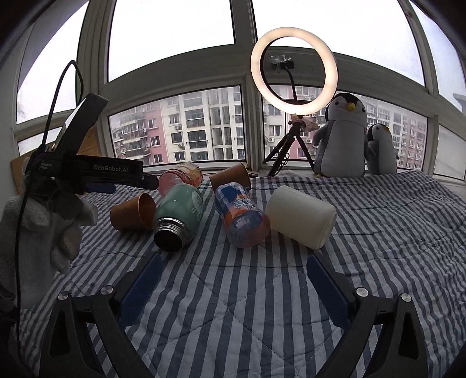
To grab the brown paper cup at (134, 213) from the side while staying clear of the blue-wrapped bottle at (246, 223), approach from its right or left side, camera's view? Left.
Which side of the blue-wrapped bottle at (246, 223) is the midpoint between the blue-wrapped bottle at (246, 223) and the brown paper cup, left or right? Left.
